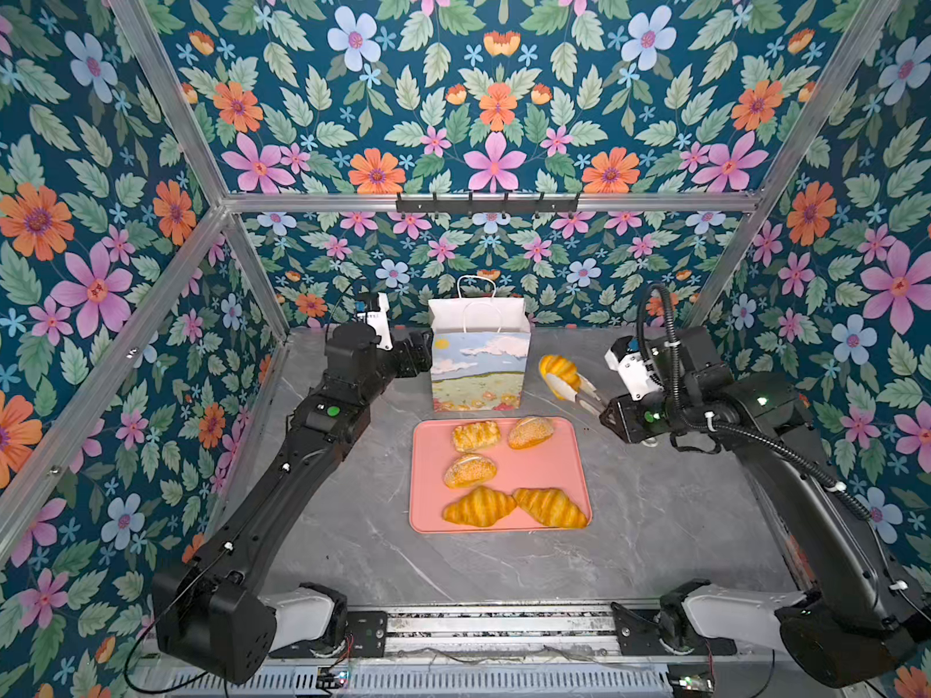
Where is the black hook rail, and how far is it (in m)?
(471, 204), 0.922 m
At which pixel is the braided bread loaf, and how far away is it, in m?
(468, 437), 0.963 m
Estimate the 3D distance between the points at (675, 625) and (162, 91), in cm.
125.7
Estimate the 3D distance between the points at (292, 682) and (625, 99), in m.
1.19
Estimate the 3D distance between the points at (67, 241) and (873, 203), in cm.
125.2
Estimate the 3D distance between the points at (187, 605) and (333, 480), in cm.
50.6
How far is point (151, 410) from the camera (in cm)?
78.2
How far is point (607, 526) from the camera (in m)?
0.88
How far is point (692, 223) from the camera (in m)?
1.00
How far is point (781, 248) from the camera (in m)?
0.91
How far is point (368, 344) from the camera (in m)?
0.56
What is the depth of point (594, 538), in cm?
86.9
